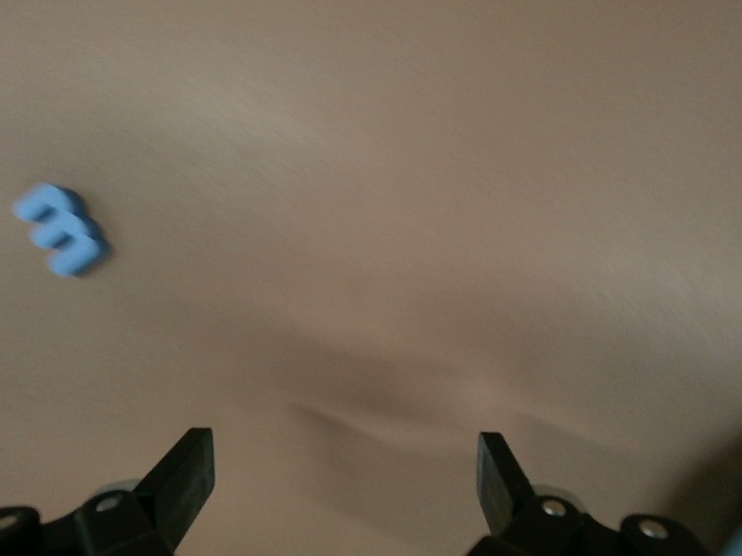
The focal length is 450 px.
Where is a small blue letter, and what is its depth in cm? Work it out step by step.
Location: (65, 231)
Edge pixels: (36, 186), (87, 269)
Size in pixels = √((87 − 36)² + (269 − 186)²) = 97 px
True size ≈ 4.0 cm
Distance from the camera = focal length × true size / size in pixels = 450 × 4.0 / 97 = 18.6 cm
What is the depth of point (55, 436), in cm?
20.9
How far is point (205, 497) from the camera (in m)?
0.145
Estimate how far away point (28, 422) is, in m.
0.210
